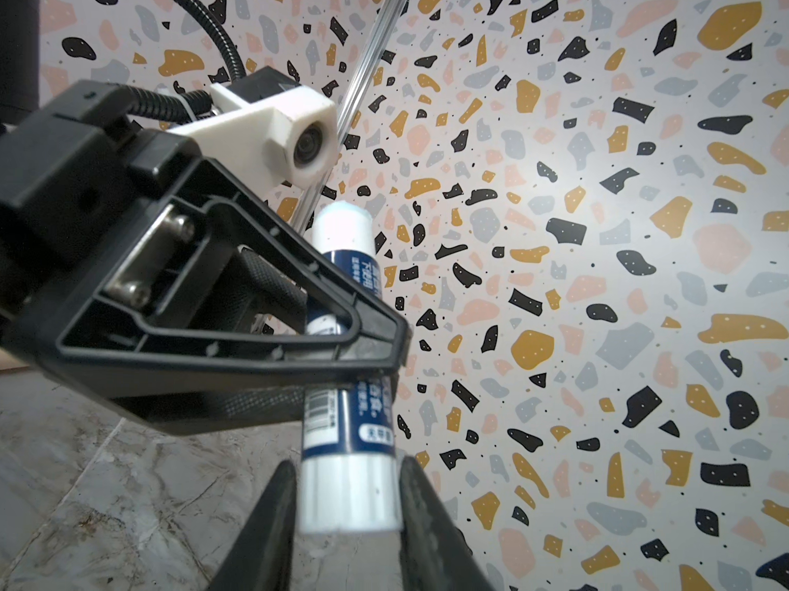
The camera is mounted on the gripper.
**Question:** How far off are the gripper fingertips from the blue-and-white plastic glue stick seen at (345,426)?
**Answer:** 19 mm

